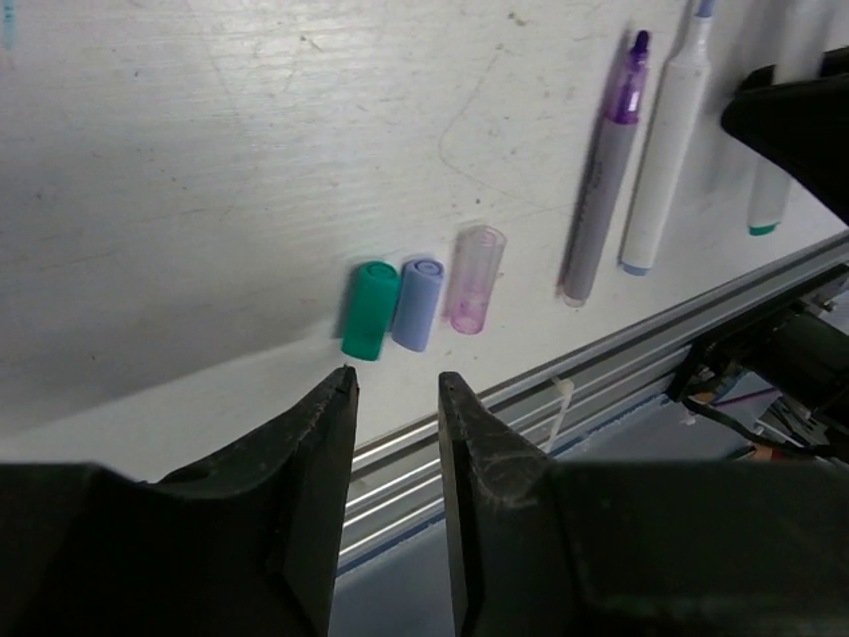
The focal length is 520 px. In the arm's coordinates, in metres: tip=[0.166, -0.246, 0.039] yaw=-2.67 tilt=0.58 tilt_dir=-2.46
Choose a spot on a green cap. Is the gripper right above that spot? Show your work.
Green cap: at (378, 282)
Going straight down, the gripper lands at: (362, 338)
Gap right in the image: about 0.008 m
Gap up in the image: about 0.018 m
Image right, in the arm's axes = (cos(yaw), sin(yaw)) = (cos(-2.67), sin(-2.67)) = (-0.891, -0.454)
Image up, in the arm's axes = (-sin(yaw), cos(yaw)) = (0.454, -0.891)
Move = gap right * image right + gap up * image up = 0.008 * (-0.891, -0.454) + 0.018 * (0.454, -0.891) = (0.001, -0.020) m
Goal = tip + move = (0.166, -0.246) + (0.001, -0.020) = (0.167, -0.266) m
Length of the move = sqrt(0.001^2 + (-0.020)^2) = 0.02002 m
Lined up (within 0.02 m)? 0.02002 >= 0.02, so no
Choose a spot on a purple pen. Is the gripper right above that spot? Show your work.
Purple pen: at (617, 132)
Going straight down, the gripper lands at: (362, 338)
Gap right in the image: about 0.094 m
Gap up in the image: about 0.044 m
Image right, in the arm's axes = (cos(yaw), sin(yaw)) = (cos(-2.67), sin(-2.67)) = (-0.891, -0.454)
Image up, in the arm's axes = (-sin(yaw), cos(yaw)) = (0.454, -0.891)
Move = gap right * image right + gap up * image up = 0.094 * (-0.891, -0.454) + 0.044 * (0.454, -0.891) = (-0.064, -0.082) m
Goal = tip + move = (0.166, -0.246) + (-0.064, -0.082) = (0.102, -0.328) m
Length of the move = sqrt((-0.064)^2 + (-0.082)^2) = 0.104 m
Lined up (within 0.02 m)? 0.104 >= 0.02, so no
